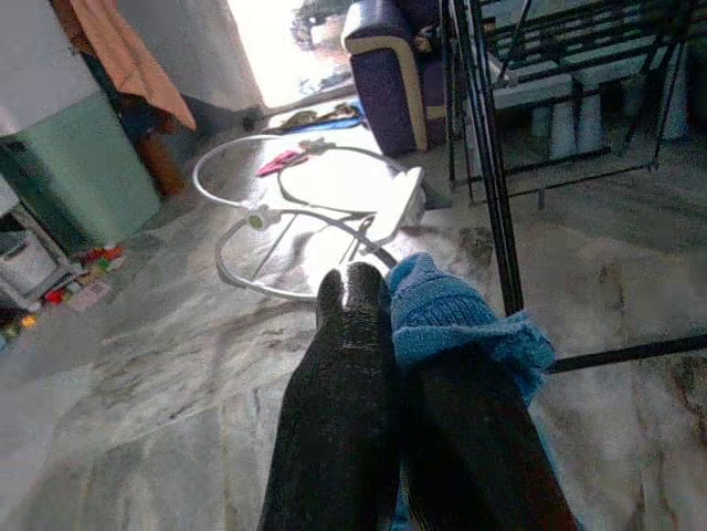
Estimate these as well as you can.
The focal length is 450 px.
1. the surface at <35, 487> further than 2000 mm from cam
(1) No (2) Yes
1
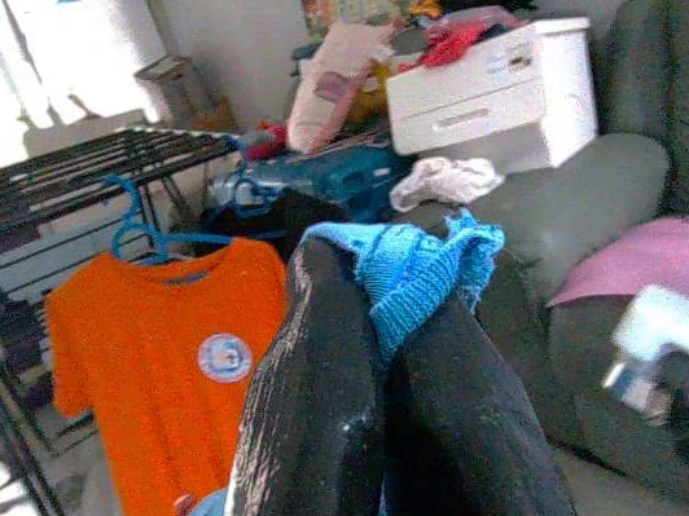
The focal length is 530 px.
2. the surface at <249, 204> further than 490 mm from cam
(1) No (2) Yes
2
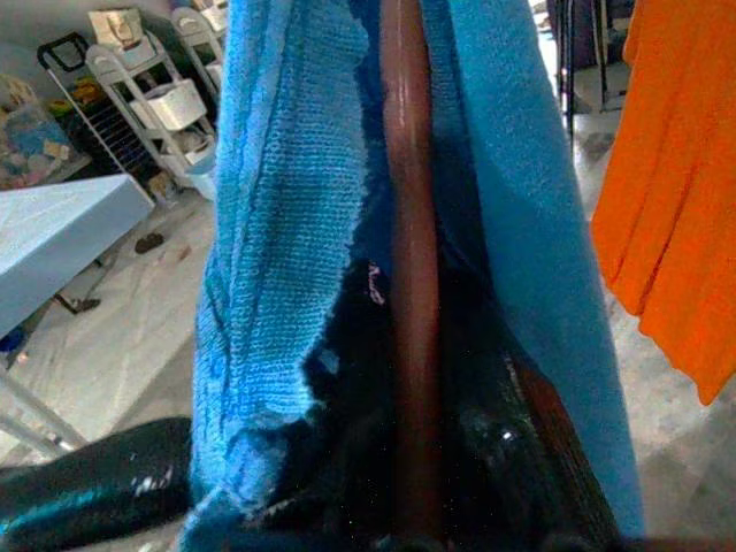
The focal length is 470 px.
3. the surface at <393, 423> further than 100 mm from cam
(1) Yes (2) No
2
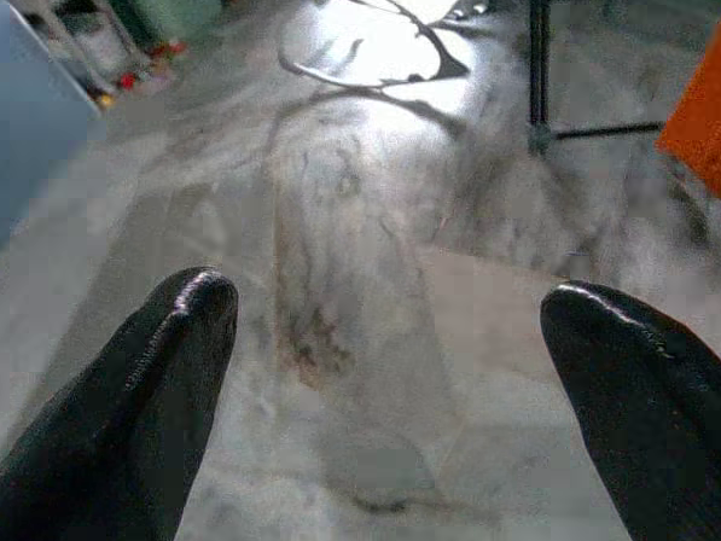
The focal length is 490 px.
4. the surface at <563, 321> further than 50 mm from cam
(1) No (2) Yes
2
